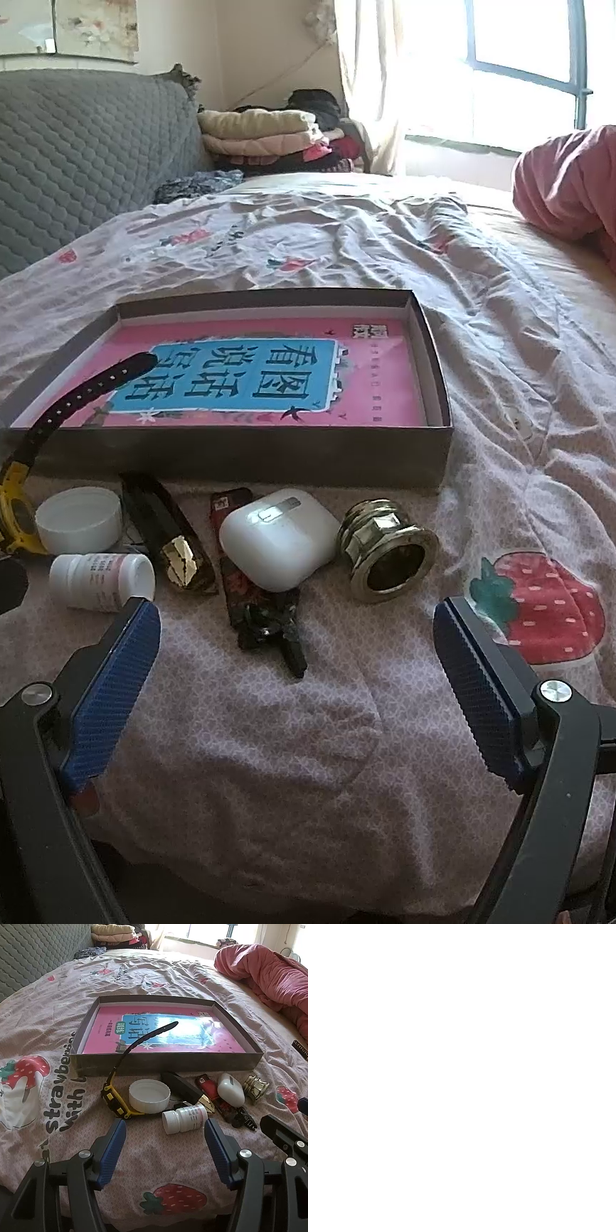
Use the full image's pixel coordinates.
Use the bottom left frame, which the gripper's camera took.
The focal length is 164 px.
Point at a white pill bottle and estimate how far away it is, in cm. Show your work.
Position in the image: (184, 1118)
Edge pixels: (182, 1107), (188, 1131)
Apparent size = sqrt((188 - 182)^2 + (1131 - 1107)^2) = 25 px
Actual size ≈ 2.7 cm
Depth = focal length * actual size / apparent size = 164 * 2.7 / 25 = 17.7 cm
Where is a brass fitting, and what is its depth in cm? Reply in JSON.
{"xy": [256, 1086], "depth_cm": 21.4}
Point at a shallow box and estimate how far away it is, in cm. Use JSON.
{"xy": [168, 1063], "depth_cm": 22.2}
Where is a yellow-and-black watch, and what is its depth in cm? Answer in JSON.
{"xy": [116, 1099], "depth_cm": 16.1}
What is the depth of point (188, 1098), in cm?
20.7
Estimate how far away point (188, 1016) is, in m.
0.362
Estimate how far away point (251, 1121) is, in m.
0.191
